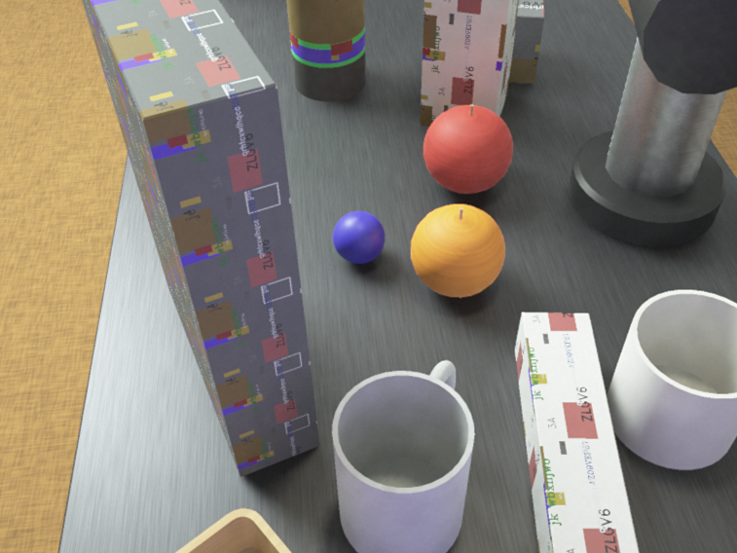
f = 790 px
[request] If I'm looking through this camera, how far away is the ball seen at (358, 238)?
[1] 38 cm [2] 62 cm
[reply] [2] 62 cm
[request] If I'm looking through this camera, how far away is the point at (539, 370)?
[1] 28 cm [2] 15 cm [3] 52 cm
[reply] [3] 52 cm
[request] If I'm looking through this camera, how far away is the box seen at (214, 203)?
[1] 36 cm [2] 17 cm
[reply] [1] 36 cm
